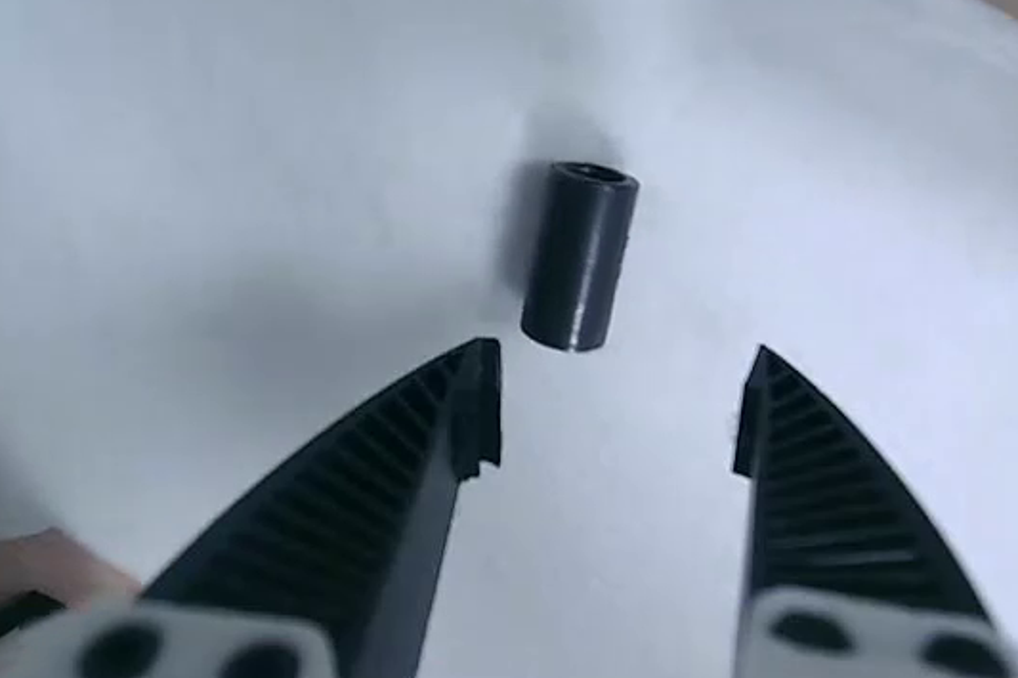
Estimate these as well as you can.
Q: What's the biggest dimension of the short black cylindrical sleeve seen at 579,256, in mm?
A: 36 mm
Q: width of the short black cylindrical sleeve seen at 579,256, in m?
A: 0.017 m
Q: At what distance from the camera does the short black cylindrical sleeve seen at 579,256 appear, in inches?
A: 6.2 in
